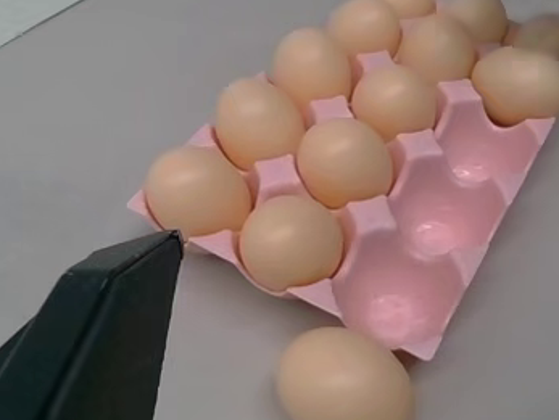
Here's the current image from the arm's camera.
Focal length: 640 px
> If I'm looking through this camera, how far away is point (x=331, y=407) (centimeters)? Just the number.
20.6
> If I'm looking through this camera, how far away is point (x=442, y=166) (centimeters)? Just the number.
27.1
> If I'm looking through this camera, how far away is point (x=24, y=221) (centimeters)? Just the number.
29.7
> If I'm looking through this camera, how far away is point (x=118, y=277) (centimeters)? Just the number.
7.9
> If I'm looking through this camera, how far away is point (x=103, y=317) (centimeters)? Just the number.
7.4
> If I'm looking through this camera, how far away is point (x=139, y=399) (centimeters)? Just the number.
8.4
